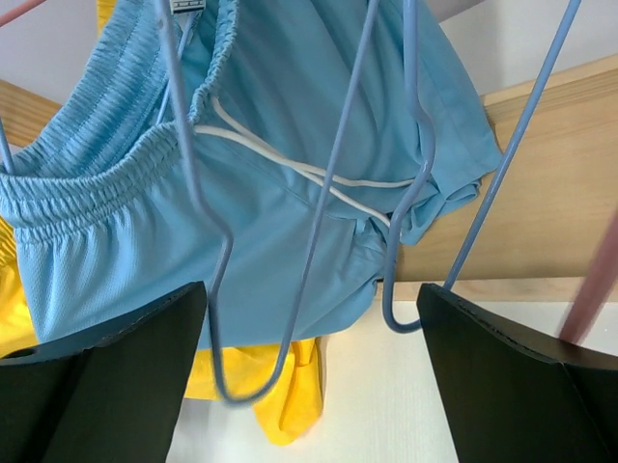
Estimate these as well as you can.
<question>What's the depth to the surface at column 88, row 322?</question>
<answer>9.9 in</answer>
<question>Which would the camera see as farther away: the surface at column 131, row 188 or the surface at column 510, row 310?</question>
<answer>The surface at column 510, row 310</answer>
<question>What distance is the surface at column 305, row 79 from the camera at?</question>
<answer>13.1 in</answer>
<question>distance the surface at column 82, row 114 and the surface at column 305, row 79</question>
<answer>7.2 in</answer>
<question>Estimate the camera's range to the surface at column 378, row 340.</question>
<answer>20.2 in</answer>
<question>how far is the surface at column 478, row 300 from the surface at column 510, row 310 in real life</question>
<answer>1.4 in</answer>
